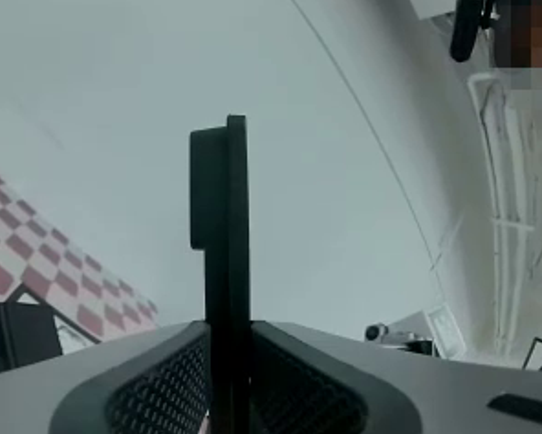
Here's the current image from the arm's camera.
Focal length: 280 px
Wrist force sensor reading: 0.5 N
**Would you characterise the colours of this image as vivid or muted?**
The colours of the image are muted.

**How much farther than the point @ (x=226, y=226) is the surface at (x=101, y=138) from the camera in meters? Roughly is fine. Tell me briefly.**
My estimate is 0.66 metres.

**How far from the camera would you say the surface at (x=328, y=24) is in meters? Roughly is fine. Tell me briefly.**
It's about 1.20 metres away.

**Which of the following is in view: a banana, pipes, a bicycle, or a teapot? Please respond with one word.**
Pipes

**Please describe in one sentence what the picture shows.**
A slim black object stands upright between the two dark fingers of a gripper, with a pale surface behind it and a red-and-white checkered pattern to the left.

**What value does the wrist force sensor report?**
The wrist force sensor reports 0.5 N.

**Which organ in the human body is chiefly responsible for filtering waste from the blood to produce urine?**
The kidney is chiefly responsible for filtering waste from the blood to produce urine.

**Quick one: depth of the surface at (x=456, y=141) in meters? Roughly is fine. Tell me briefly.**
Looks like 2.07 metres.

